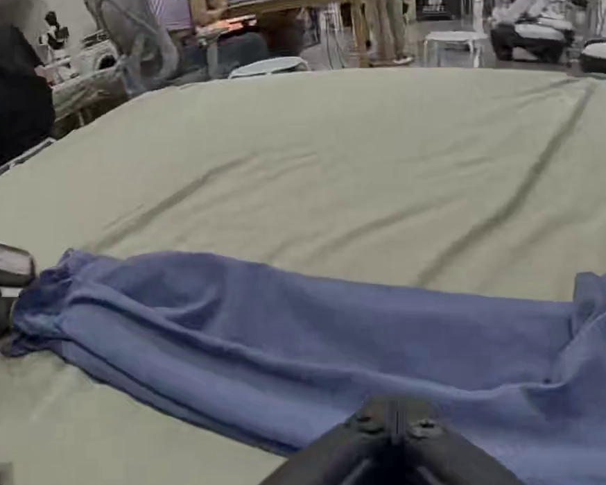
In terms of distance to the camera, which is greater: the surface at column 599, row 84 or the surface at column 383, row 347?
The surface at column 599, row 84

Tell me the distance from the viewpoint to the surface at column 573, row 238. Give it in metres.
0.291m

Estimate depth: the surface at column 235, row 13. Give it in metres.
2.012m

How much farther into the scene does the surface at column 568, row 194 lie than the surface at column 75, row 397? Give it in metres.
0.079m

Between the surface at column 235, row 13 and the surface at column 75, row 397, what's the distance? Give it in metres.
2.246m

